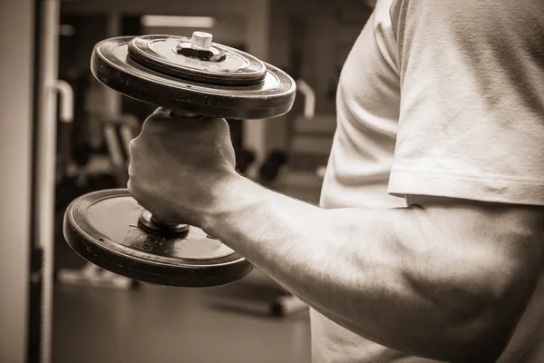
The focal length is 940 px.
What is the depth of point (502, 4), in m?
0.68
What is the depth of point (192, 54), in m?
0.93
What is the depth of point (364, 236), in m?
0.73
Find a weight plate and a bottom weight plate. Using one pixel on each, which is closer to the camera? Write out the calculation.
Weight plate: pixel (189, 90), depth ~ 83.2 cm
Bottom weight plate: pixel (145, 249), depth ~ 95.1 cm
Compare the depths: 83.2 < 95.1
Closer: weight plate
